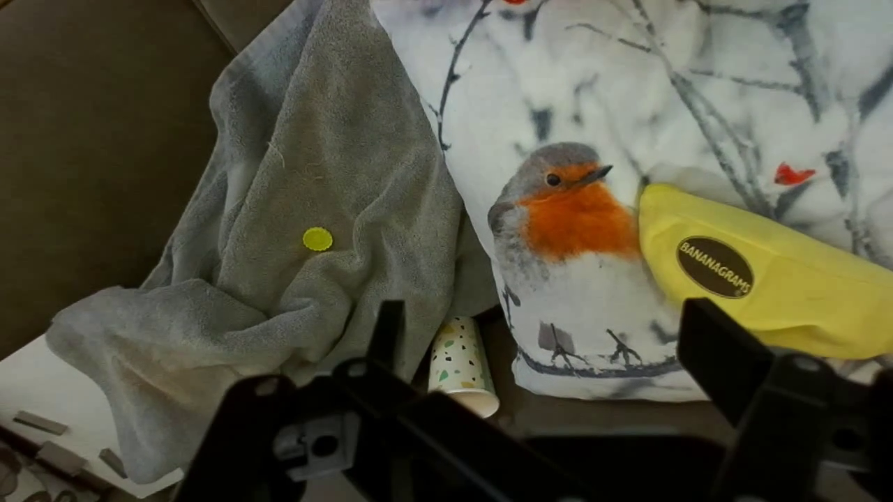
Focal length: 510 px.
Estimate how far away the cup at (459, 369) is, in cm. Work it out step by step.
Real size ≈ 7.2 cm
Edge pixels: (427, 379), (487, 362)
Size in pixels = √((487 − 427)² + (379 − 362)²) = 62 px
Distance from the camera = focal length × real size / size in pixels = 510 × 7.2 / 62 = 59.2 cm
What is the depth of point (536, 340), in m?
0.47
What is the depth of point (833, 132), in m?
0.30
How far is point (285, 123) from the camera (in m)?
0.51
